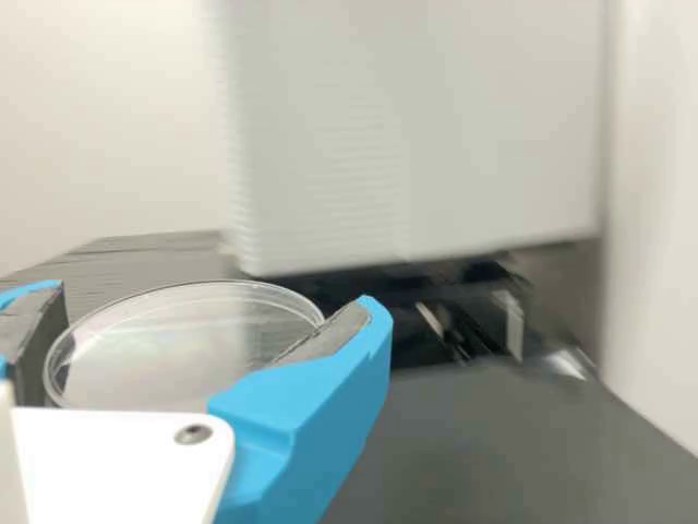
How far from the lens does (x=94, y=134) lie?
3.867ft

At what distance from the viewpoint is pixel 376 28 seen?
35.7 cm

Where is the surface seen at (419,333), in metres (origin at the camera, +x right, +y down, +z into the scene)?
(0.117, 0.120, 0.817)

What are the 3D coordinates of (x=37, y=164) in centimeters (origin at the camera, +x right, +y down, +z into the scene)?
(-75.0, -23.4, 119.1)

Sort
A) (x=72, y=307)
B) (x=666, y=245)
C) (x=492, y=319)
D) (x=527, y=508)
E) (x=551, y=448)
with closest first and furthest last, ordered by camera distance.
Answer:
1. (x=527, y=508)
2. (x=551, y=448)
3. (x=666, y=245)
4. (x=72, y=307)
5. (x=492, y=319)

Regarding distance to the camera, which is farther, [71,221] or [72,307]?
[71,221]

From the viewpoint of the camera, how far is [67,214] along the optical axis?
122.9 cm

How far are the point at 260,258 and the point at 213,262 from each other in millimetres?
335

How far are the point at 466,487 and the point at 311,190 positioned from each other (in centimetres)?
24.1

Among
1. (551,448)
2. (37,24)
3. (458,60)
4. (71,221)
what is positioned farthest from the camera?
(71,221)

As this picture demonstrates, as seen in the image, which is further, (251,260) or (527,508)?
(251,260)

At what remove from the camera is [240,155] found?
1.179ft

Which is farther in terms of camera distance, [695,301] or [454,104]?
[695,301]

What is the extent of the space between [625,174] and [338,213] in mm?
236

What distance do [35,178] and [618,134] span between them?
4.163 feet

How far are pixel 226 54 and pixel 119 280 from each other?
38.0 centimetres

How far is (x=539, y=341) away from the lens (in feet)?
1.639

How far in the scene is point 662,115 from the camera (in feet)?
1.275

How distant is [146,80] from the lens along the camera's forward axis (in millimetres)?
1147

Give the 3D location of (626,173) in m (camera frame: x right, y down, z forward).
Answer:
(0.225, -0.072, 0.401)

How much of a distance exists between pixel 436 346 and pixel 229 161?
50.1 cm

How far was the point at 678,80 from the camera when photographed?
0.382 meters

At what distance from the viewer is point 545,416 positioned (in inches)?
9.31
